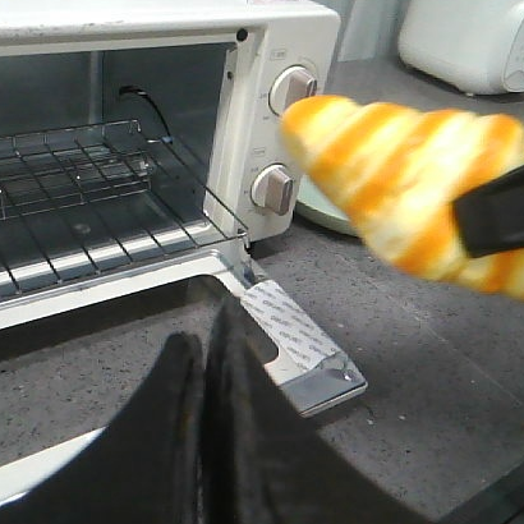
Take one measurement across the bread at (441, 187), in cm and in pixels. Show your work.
Real size ≈ 7.4 cm
Edges: (423, 278), (458, 110)
Size in the image = √((458 - 423)² + (278 - 110)²) = 172 px
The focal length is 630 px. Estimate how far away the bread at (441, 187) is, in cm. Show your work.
Depth = focal length × real size / size in the image = 630 × 7.4 / 172 = 27.1 cm
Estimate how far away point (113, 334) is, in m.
0.43
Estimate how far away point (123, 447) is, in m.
0.08
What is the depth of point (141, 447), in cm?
7.6
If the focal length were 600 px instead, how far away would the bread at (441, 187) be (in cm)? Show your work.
Depth = focal length × real size / size in the image = 600 × 7.4 / 172 = 25.8 cm
